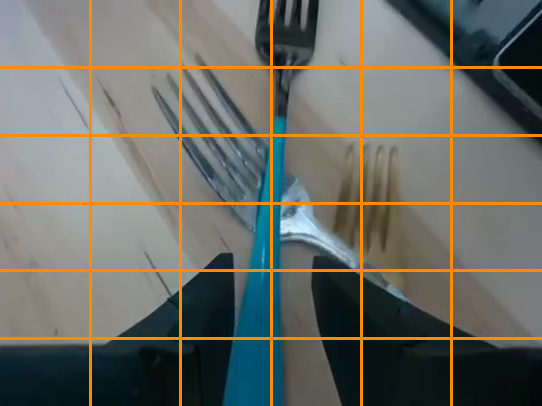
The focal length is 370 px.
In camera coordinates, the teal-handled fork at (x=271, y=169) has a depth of 12.8 centimetres.
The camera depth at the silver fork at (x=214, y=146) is 13.4 centimetres.
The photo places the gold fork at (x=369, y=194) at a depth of 13.5 centimetres.
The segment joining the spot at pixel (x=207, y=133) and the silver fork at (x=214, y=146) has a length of 0.7 centimetres.
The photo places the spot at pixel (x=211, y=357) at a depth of 6.6 centimetres.
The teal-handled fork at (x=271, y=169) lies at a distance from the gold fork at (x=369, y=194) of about 3.7 centimetres.
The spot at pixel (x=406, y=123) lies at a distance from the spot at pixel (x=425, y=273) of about 6.0 centimetres.
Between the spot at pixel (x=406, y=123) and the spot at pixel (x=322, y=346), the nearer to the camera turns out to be the spot at pixel (x=322, y=346).
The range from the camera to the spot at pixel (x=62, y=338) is 10.3 centimetres.
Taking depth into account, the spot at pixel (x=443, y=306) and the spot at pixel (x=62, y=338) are 11.9 centimetres apart.
